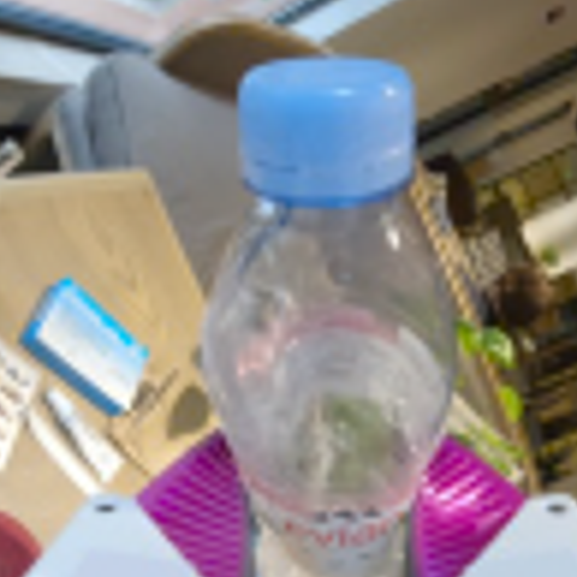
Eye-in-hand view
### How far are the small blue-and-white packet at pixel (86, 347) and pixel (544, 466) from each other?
Roughly 6.774 metres.

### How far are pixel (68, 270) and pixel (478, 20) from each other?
Roughly 2.081 metres.

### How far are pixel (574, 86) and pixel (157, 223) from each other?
Roughly 4.664 metres.

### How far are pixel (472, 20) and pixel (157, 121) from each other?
Roughly 1.553 metres.

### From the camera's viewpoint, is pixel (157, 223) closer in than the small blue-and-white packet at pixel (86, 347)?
Nope.

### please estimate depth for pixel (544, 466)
Roughly 5.806 metres.

